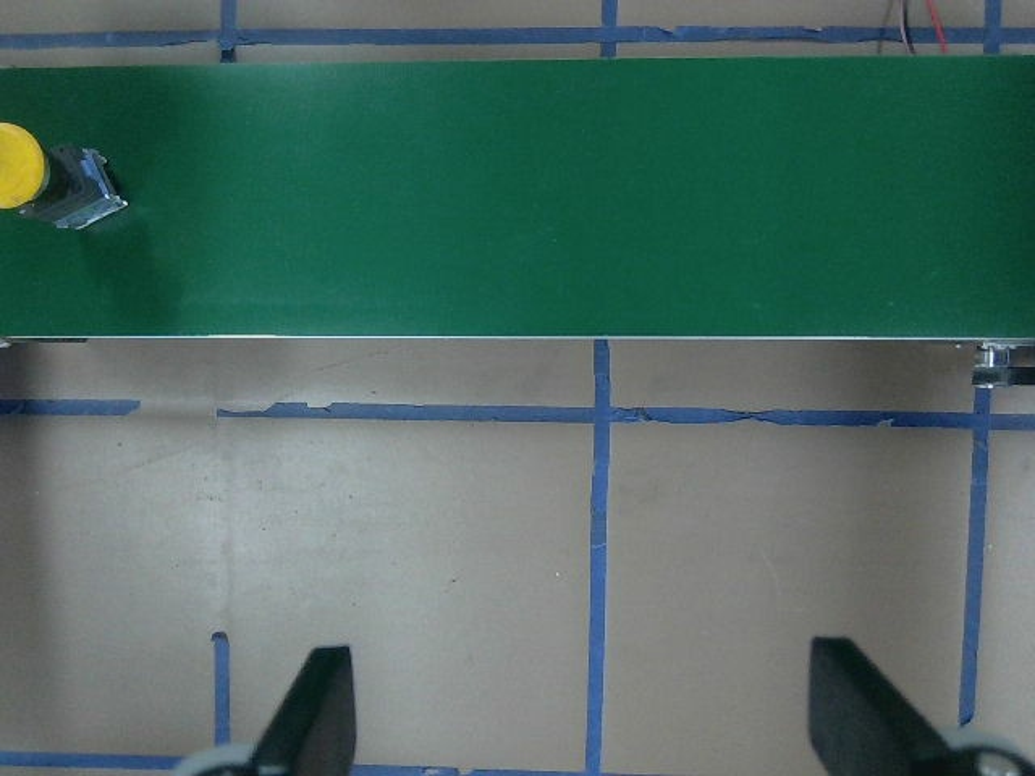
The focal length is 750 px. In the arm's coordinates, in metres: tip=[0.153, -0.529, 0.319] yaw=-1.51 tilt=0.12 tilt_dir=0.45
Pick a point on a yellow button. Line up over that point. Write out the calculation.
Yellow button: at (23, 165)
Spot straight below the gripper: (565, 488)
Error right in the picture ≈ -0.251 m
Error up in the picture ≈ 0.171 m
Picture right, in the arm's axes = (cos(yaw), sin(yaw)) = (cos(-1.51), sin(-1.51)) = (0.061, -0.998)
Picture up, in the arm's axes = (-sin(yaw), cos(yaw)) = (0.998, 0.061)
Move = error right × picture right + error up × picture up = -0.251 × (0.061, -0.998) + 0.171 × (0.998, 0.061) = (0.155, 0.261) m
New position = tip + move = (0.153, -0.529) + (0.155, 0.261) = (0.308, -0.268) m
Length of the move = √(0.155² + 0.261²) = 0.304 m
Lined up to begin with (within 0.02 m)? 0.304 ≥ 0.02, so no
